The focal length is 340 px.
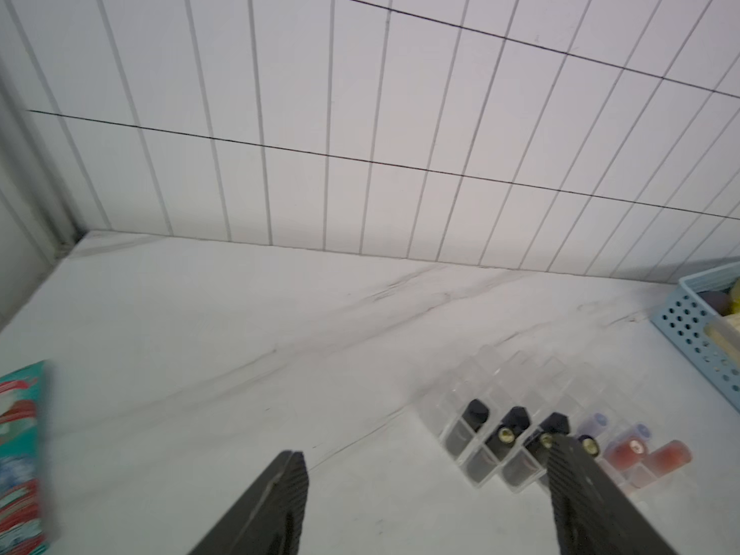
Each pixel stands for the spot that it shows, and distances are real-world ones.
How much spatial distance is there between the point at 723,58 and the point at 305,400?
607 mm

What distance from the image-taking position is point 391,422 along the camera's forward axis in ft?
1.17

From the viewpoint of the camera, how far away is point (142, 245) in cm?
47.7

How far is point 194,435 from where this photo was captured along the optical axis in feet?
1.08

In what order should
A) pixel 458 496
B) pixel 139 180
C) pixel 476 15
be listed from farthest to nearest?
pixel 139 180 → pixel 476 15 → pixel 458 496

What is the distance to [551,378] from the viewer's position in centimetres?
41.0

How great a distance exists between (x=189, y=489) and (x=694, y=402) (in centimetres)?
59.1

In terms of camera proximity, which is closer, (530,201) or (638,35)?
(638,35)

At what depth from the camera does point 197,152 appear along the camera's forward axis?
44.0 centimetres

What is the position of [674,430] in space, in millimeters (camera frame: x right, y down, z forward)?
(376, 177, 381)

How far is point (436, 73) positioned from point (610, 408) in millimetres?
432

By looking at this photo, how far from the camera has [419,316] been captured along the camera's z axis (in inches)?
17.79

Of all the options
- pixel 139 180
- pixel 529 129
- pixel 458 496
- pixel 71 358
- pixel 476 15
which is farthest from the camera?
pixel 139 180

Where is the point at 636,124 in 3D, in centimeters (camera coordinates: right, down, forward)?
(35.2, -19.0, 40.5)

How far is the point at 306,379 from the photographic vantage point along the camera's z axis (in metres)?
0.38

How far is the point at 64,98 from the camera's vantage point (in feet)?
1.32

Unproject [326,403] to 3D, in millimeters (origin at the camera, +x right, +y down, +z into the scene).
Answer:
(-43, 122, 360)

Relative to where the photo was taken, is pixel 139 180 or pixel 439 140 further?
pixel 139 180

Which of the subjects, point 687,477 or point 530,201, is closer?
point 687,477

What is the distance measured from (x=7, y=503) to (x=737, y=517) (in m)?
0.66

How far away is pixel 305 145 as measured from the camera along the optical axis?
16.99 inches

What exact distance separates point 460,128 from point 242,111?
26.2 cm

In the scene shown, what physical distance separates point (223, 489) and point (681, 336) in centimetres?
59.8
